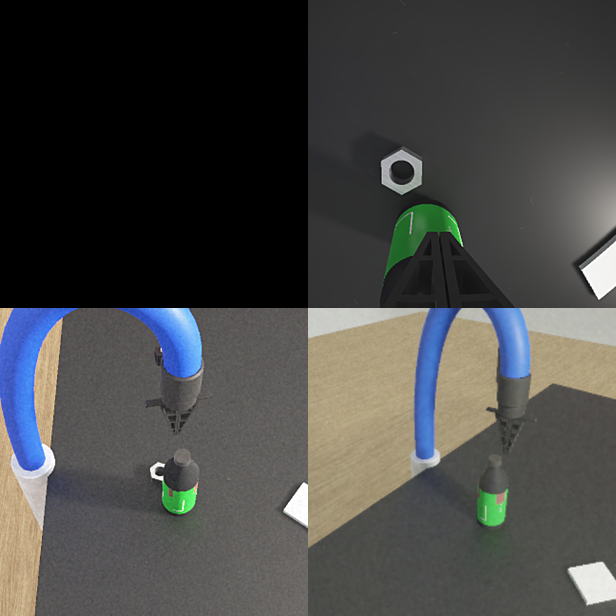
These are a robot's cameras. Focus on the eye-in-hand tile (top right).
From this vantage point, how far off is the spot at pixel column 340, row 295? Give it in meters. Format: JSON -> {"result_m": 0.299}
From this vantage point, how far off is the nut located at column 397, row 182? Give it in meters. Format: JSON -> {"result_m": 0.268}
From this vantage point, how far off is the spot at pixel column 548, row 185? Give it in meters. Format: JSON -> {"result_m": 0.305}
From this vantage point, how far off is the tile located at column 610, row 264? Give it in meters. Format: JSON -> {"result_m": 0.333}
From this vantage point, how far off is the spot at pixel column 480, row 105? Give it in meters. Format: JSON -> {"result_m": 0.278}
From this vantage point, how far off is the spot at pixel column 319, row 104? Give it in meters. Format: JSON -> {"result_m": 0.255}
